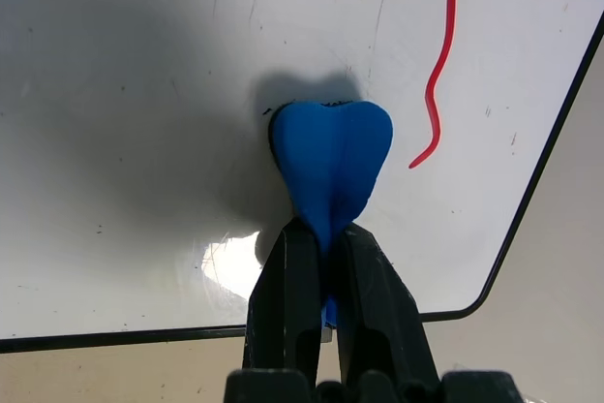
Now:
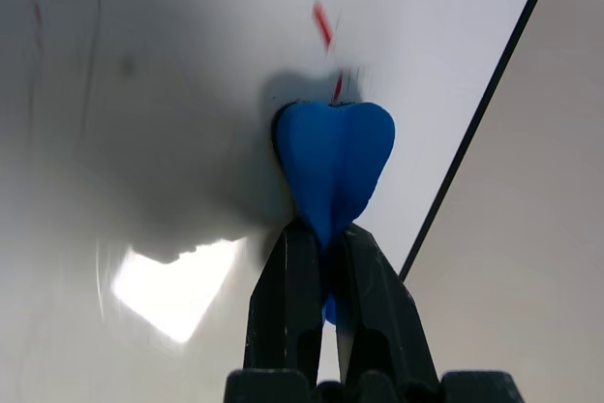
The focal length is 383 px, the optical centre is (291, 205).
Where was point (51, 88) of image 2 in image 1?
out of view
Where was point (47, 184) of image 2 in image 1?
[188, 22]
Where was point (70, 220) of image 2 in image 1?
[210, 63]
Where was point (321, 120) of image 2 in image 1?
moved
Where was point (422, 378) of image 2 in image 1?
on the gripper
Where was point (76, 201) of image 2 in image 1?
[215, 41]
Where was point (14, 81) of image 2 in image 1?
out of view
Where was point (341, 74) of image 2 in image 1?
moved
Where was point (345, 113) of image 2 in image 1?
moved
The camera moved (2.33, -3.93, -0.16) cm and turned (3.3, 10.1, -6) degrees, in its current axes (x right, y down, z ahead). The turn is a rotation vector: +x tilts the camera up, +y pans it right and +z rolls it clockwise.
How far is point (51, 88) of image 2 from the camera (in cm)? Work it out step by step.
Match in image 1: out of view, so can't triangulate
Depth by eye: about 8.8 cm
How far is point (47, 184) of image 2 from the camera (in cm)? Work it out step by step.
Match in image 1: (188, 22)
Lens distortion: small
With the camera's turn undone = (188, 22) rotated by (-3.3, -10.1, 6) degrees = (135, 25)
Disparity in y = 25 - 184 = -159 px
Pixels from centre = 25 - 205 = -180 px
Depth = (focal length * move down - pixels from centre * move ahead) / disparity = (383 * (-3.93) - (-180) * (-0.16)) / (-159) = (-1505.19 - 28.8) / (-159) = -1533.99 / (-159) = 9.6 cm
